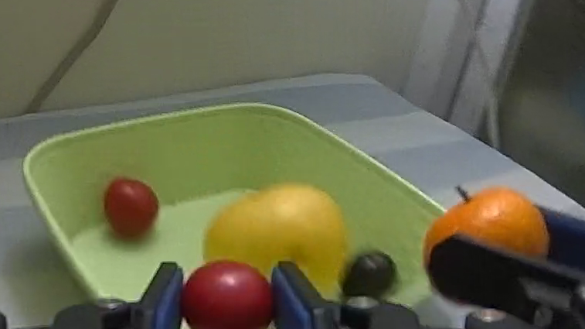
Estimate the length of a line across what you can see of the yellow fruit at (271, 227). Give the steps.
Real size: about 5.8 cm
Edge pixels: (220, 213), (348, 249)
Size in the image = sqrt((348 - 220)^2 + (249 - 213)^2) = 133 px
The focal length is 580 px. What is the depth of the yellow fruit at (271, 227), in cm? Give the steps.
Distance = focal length * real size / size in the image = 580 * 5.8 / 133 = 25.3 cm
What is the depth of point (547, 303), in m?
0.130
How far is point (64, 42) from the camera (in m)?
0.429
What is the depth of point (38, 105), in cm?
44.3
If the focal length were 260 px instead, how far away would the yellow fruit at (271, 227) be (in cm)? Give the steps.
Distance = focal length * real size / size in the image = 260 * 5.8 / 133 = 11.3 cm
